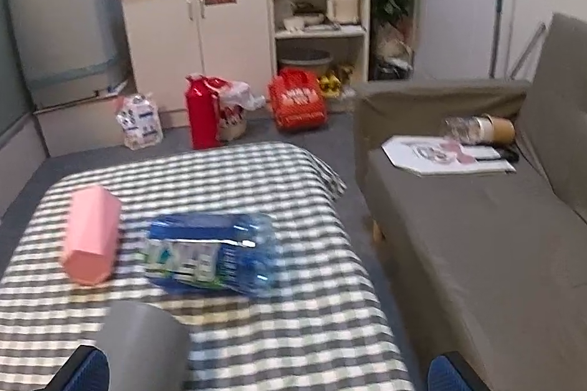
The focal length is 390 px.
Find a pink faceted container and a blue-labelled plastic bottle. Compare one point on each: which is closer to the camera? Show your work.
Pink faceted container: pixel (96, 210), depth ~ 36.9 cm
Blue-labelled plastic bottle: pixel (193, 249), depth ~ 31.3 cm
Compare the depths: 31.3 < 36.9
Closer to the camera: blue-labelled plastic bottle
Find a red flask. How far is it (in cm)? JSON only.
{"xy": [200, 98], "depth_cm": 149.2}
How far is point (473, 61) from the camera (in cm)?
134.4
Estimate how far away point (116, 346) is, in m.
0.231
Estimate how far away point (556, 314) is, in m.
0.525
